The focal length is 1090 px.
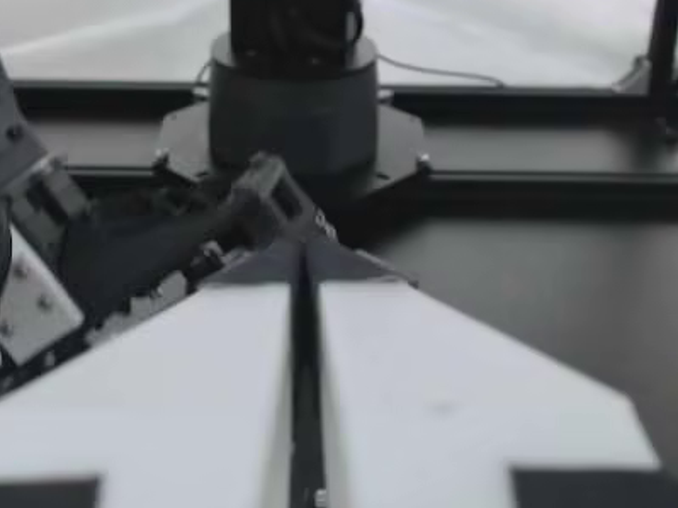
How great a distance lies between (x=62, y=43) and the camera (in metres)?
1.01

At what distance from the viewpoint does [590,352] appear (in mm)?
619

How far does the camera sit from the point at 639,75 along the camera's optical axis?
0.93 meters

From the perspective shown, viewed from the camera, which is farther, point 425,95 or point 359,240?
point 425,95

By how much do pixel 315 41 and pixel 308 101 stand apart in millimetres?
41

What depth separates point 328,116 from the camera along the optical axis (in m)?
0.73

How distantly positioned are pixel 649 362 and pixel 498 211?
0.18 meters

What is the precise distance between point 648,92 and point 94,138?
46.3 centimetres

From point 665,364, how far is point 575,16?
1.450ft

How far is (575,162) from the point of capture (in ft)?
2.73

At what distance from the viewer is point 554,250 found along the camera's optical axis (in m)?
0.72

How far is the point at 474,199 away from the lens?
774mm

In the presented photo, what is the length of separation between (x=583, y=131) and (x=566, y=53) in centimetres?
13.0

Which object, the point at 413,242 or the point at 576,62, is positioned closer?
the point at 413,242

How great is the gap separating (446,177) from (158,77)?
31.3 centimetres

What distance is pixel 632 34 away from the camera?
0.95 meters

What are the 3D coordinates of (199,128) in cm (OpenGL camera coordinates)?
(-10.4, 9.4, -80.8)

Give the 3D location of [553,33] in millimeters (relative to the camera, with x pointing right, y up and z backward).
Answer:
(193, 199, -972)

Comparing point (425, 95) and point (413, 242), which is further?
point (425, 95)

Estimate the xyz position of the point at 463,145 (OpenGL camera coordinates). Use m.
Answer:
(0.097, 0.086, -0.851)

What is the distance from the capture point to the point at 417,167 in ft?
2.51
